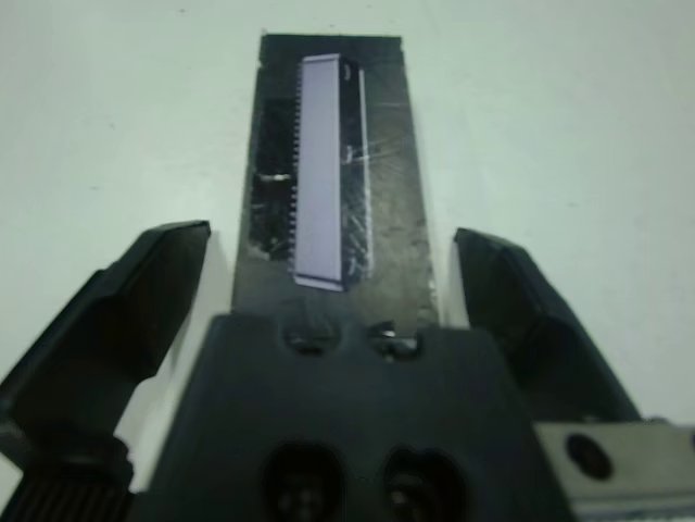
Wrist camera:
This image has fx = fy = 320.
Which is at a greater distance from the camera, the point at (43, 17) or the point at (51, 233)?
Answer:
The point at (43, 17) lies farther out.
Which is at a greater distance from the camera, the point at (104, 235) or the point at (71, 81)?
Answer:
The point at (71, 81) lies farther out.
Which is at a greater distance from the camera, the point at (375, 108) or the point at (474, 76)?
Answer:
The point at (474, 76) lies farther out.
